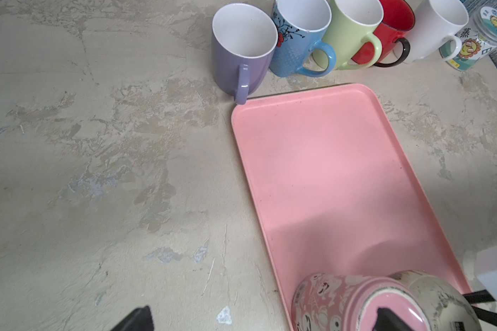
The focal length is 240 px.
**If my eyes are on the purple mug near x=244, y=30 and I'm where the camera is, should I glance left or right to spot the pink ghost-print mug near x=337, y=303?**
right

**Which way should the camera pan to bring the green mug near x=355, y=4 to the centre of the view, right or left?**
right

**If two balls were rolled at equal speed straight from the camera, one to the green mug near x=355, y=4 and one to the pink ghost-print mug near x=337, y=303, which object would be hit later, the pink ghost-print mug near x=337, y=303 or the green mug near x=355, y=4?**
the green mug

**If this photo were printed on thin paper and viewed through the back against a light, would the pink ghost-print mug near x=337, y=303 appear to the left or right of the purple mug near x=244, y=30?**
left

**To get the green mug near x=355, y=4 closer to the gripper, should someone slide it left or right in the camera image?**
left

